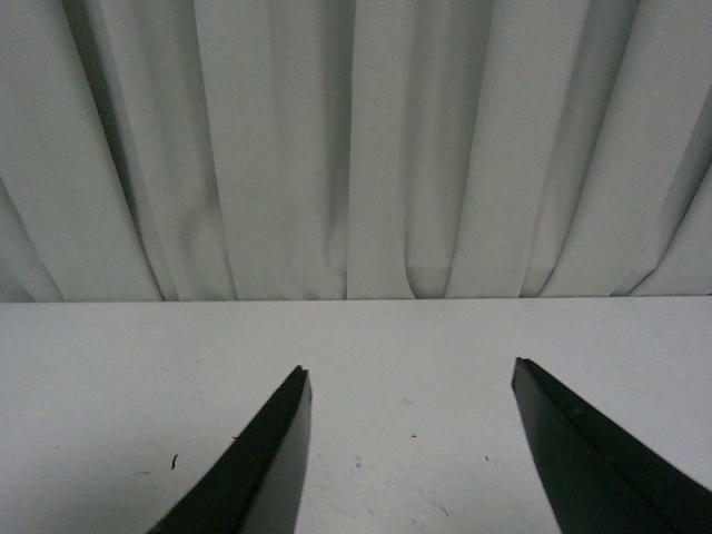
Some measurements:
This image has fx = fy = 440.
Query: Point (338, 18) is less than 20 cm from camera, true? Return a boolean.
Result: false
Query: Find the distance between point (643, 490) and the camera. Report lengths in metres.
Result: 0.06 m
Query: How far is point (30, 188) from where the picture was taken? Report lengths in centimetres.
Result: 48 cm
